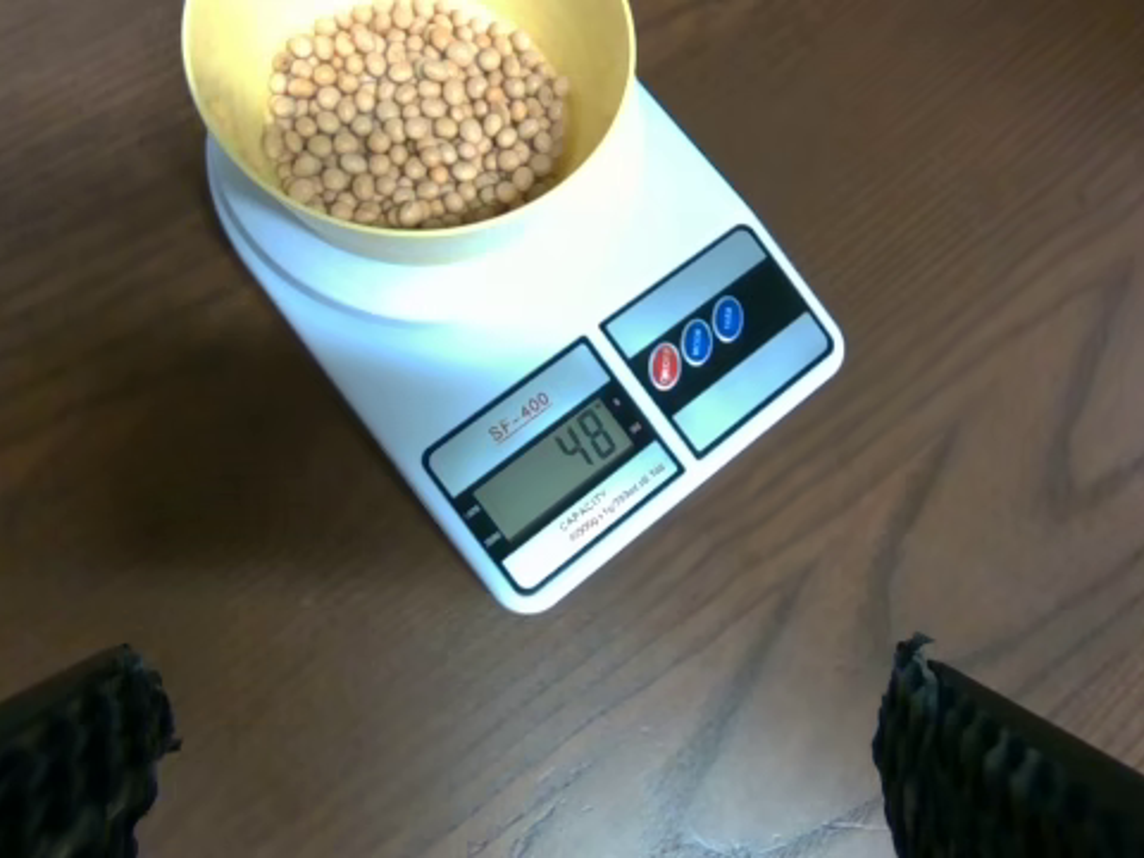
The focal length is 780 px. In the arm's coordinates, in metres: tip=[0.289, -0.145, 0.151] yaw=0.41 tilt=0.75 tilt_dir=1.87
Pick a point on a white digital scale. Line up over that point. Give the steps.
White digital scale: pixel (568, 368)
Where the gripper would land: (478, 675)
Gap right in the image: about 0.025 m
Gap up in the image: about 0.095 m
Image right, in the arm's axes = (cos(yaw), sin(yaw)) = (cos(0.41), sin(0.41)) = (0.917, 0.399)
Image up, in the arm's axes = (-sin(yaw), cos(yaw)) = (-0.399, 0.917)
Move = gap right * image right + gap up * image up = 0.025 * (0.917, 0.399) + 0.095 * (-0.399, 0.917) = (-0.015, 0.097) m
New position = tip + move = (0.289, -0.145) + (-0.015, 0.097) = (0.274, -0.048) m
Distance to move = sqrt((-0.015)^2 + 0.097^2) = 0.098 m
Already lined up (within 0.02 m)? 0.098 >= 0.02, so no
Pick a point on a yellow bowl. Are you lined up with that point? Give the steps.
Yellow bowl: pixel (225, 82)
Where the gripper would land: (478, 675)
Gap right in the image: about -0.074 m
Gap up in the image: about 0.150 m
Image right, in the arm's axes = (cos(yaw), sin(yaw)) = (cos(0.41), sin(0.41)) = (0.917, 0.399)
Image up, in the arm's axes = (-sin(yaw), cos(yaw)) = (-0.399, 0.917)
Move = gap right * image right + gap up * image up = -0.074 * (0.917, 0.399) + 0.150 * (-0.399, 0.917) = (-0.128, 0.108) m
New position = tip + move = (0.289, -0.145) + (-0.128, 0.108) = (0.161, -0.037) m
Distance to move = sqrt((-0.128)^2 + 0.108^2) = 0.167 m
Lined up (within 0.02 m)? 0.167 >= 0.02, so no
